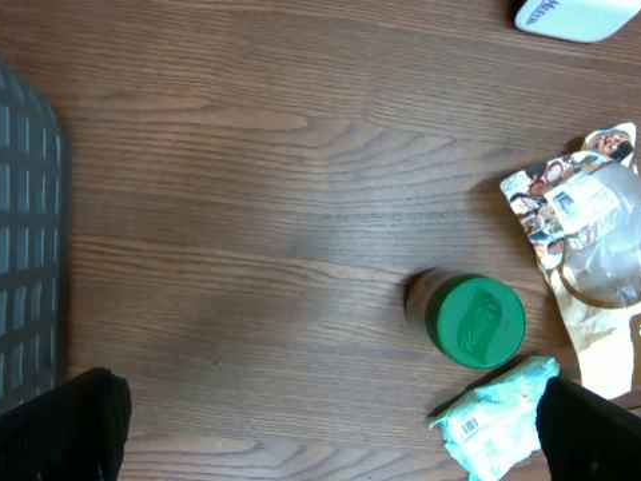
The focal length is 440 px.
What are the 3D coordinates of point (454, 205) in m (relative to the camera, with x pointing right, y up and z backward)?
(0.119, 0.031, -0.382)

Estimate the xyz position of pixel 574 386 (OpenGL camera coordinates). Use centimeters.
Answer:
(5.0, -2.9, -8.4)

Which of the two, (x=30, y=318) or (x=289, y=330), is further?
(x=289, y=330)

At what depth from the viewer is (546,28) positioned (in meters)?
0.37

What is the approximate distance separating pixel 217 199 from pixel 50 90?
162 mm

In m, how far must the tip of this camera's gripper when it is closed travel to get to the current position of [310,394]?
0.30

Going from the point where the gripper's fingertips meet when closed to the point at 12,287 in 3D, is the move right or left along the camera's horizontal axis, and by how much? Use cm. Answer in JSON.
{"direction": "left", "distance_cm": 18.4}

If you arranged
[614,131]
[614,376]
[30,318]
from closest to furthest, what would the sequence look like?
[30,318]
[614,376]
[614,131]

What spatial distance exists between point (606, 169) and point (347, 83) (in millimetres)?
227

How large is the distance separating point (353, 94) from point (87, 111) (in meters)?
0.22

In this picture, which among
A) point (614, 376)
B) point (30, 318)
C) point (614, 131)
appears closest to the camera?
point (30, 318)

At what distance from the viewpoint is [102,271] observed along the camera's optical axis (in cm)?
36.5

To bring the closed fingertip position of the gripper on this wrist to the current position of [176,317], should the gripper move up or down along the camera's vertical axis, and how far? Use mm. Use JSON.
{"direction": "down", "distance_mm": 31}

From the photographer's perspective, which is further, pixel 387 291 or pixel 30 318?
pixel 387 291

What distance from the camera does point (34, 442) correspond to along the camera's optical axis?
7.0cm

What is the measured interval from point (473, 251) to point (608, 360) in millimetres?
135

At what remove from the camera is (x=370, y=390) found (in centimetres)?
38.1

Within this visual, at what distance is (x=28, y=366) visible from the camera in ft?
0.93

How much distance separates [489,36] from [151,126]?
305 mm

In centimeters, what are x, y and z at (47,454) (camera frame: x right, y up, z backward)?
(-4.6, -3.6, -7.4)

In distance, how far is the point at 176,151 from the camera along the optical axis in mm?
367

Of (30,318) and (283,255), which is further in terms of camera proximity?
(283,255)

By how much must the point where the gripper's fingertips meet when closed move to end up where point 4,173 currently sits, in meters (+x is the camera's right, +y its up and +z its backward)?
(-0.179, 0.072, -0.150)

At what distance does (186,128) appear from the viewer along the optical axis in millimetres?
367

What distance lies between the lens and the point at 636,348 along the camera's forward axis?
1.111 ft

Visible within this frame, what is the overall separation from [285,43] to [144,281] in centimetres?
23.4

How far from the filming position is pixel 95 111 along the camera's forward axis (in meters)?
0.36
